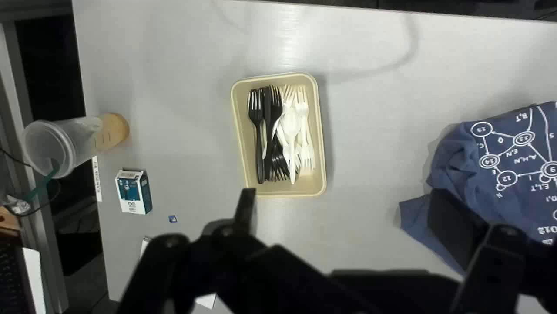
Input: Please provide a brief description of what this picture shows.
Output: The picture shows a pale tabletop viewed from above, holding a container of black and white plastic forks, a small box, a clear plastic vessel and a piece of printed fabric, with dark gripper parts along the lower edge.
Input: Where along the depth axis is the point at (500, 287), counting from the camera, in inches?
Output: 3.2 inches
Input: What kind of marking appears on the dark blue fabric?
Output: The fabric bears a white printed diagram of circles joined by lines, along with some lettering.
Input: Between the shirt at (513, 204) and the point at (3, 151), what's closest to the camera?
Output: The shirt at (513, 204)
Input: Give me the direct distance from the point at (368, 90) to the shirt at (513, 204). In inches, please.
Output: 11.8 inches
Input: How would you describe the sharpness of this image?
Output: Somewhat soft and low in resolution.
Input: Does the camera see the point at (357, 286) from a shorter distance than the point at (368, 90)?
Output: Yes
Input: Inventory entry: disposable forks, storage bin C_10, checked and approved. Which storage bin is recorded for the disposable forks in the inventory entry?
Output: Bin C_10.
